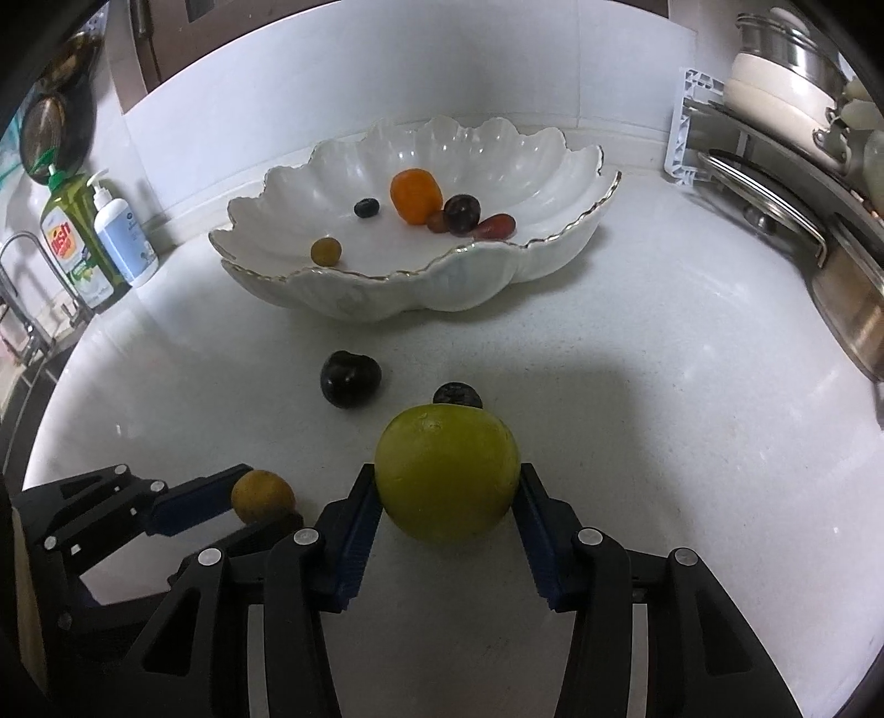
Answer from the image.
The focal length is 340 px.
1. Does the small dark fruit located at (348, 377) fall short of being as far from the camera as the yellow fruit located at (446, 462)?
no
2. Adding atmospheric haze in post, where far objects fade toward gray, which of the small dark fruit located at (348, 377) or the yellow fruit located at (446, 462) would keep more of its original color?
the yellow fruit
